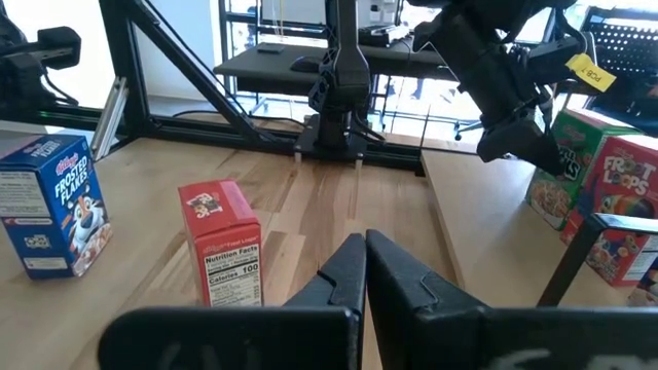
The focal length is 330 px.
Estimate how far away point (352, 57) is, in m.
0.513
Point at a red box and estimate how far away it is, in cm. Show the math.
Position in the image: (222, 226)
Opposite edges: (190, 251), (260, 238)
Size in pixels = sqrt((260 - 190)**2 + (251 - 238)**2) = 71 px
Real size ~ 4.4 cm
Distance from the camera = focal length * real size / size in pixels = 330 * 4.4 / 71 = 20.5 cm
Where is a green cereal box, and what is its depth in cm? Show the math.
Position in the image: (581, 126)
Opposite edges: (532, 207), (603, 116)
Size in pixels = sqrt((603 - 532)**2 + (207 - 116)**2) = 115 px
Real size ~ 12.7 cm
Distance from the camera = focal length * real size / size in pixels = 330 * 12.7 / 115 = 36.4 cm
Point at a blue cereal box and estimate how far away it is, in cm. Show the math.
Position in the image: (53, 214)
Opposite edges: (48, 134), (59, 277)
Size in pixels = sqrt((59 - 48)**2 + (277 - 134)**2) = 143 px
Real size ~ 13.2 cm
Distance from the camera = focal length * real size / size in pixels = 330 * 13.2 / 143 = 30.5 cm
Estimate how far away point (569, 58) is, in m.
0.302
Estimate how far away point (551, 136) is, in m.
0.346
